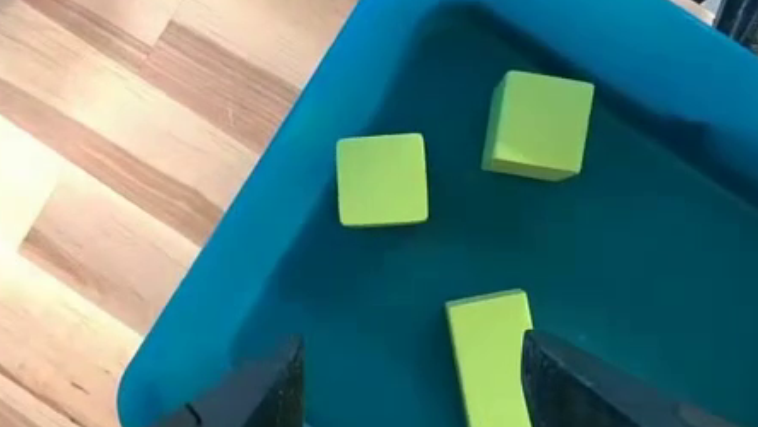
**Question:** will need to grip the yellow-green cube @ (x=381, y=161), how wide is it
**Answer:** roughly 3 centimeters

